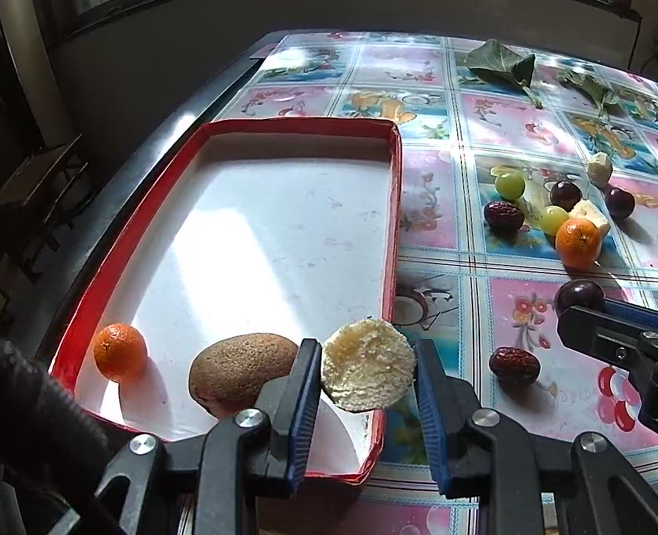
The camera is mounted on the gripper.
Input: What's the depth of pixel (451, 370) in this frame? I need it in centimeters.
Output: 19.4 centimeters
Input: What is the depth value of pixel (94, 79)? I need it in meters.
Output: 1.349 meters
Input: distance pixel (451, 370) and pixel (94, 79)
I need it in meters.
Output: 1.958 meters
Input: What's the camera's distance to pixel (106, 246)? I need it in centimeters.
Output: 28.8 centimeters
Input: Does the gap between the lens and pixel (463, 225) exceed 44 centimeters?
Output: No
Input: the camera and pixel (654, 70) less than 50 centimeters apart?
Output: No
